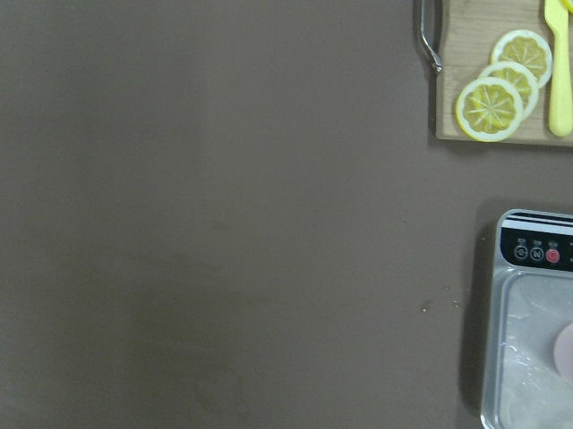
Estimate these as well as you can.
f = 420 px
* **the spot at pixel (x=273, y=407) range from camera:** 38.5 centimetres.
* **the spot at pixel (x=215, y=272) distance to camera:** 38.7 centimetres.
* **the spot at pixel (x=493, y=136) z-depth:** 37.2 centimetres.
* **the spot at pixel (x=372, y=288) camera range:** 38.9 centimetres.
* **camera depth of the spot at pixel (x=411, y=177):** 39.3 centimetres.
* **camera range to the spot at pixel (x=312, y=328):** 38.7 centimetres.
